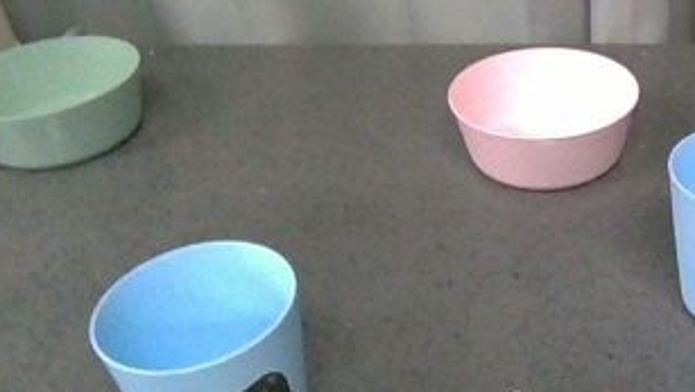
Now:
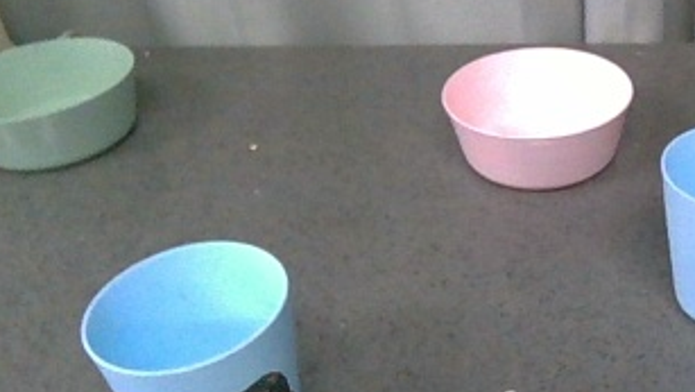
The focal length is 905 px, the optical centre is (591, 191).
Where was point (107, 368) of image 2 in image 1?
[114, 367]
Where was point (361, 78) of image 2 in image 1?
[366, 77]
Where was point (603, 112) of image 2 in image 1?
[609, 112]
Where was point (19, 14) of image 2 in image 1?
[24, 12]
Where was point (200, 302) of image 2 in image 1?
[207, 301]
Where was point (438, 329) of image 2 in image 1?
[444, 329]
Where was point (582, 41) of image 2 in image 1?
[588, 42]
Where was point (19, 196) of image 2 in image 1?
[24, 194]
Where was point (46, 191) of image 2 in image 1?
[52, 189]
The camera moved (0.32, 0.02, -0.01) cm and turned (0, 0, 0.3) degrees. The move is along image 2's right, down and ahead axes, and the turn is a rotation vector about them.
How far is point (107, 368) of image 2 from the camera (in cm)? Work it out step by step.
In image 1: (114, 367)
Lens distortion: small
Without the rotation = (114, 367) rotated by (0, 0, -0.3) degrees = (115, 369)
Disparity in x = 115 - 107 = 8 px, too small to triangulate
Depth by eye ≈ 32.3 cm
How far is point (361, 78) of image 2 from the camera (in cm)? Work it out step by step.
In image 1: (366, 77)
Lens distortion: small
Without the rotation = (366, 77) rotated by (0, 0, -0.3) degrees = (365, 78)
Disparity in x = 365 - 361 = 4 px, too small to triangulate
Depth by eye ≈ 68.0 cm
